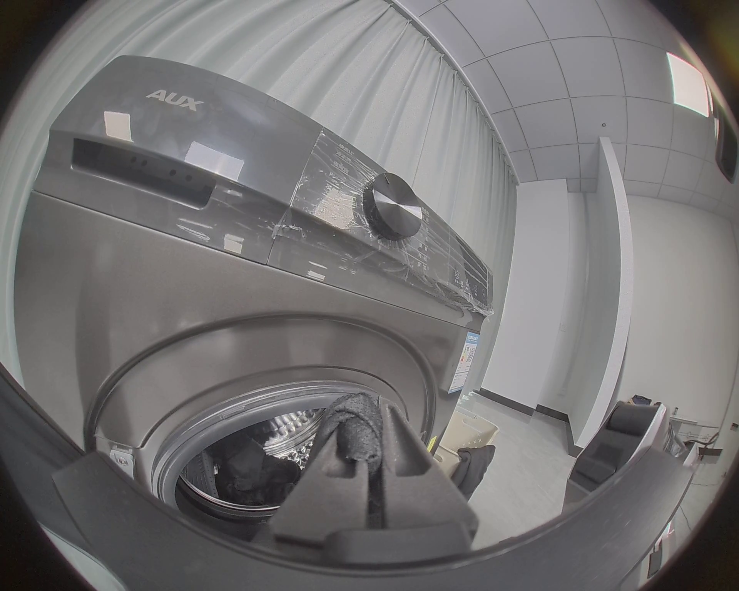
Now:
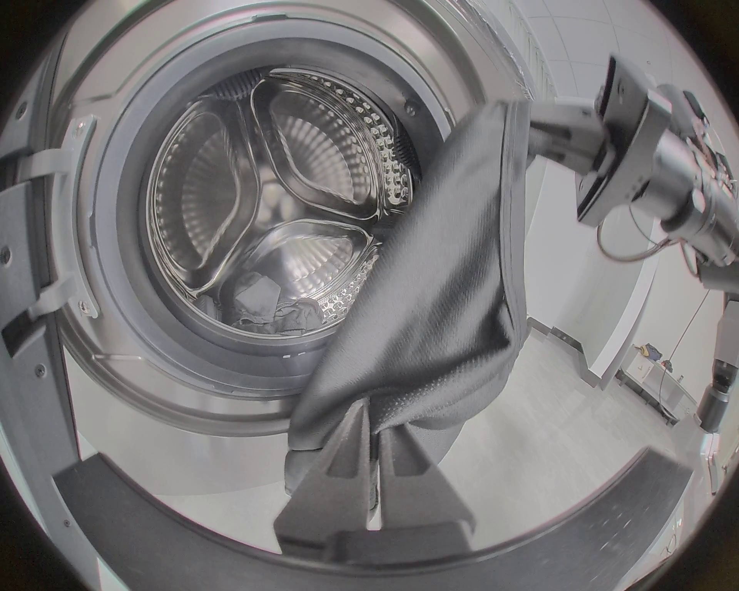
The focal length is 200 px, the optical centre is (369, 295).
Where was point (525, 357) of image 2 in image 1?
[508, 450]
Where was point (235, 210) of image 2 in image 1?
hidden
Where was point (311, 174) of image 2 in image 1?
hidden
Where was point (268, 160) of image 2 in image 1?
hidden
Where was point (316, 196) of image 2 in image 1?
hidden
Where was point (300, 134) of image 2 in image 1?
hidden
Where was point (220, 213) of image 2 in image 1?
hidden
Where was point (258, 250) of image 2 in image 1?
hidden
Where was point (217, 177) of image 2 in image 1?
hidden
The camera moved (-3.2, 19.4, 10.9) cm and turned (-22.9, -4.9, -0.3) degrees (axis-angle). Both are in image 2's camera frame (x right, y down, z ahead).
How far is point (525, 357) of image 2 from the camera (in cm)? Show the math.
Match in image 1: (508, 450)
Lens distortion: too large to triangulate
Estimated depth ≈ 112.9 cm
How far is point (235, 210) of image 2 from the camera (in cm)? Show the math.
Match in image 1: hidden, so can't triangulate
Estimated depth ≈ 30.5 cm
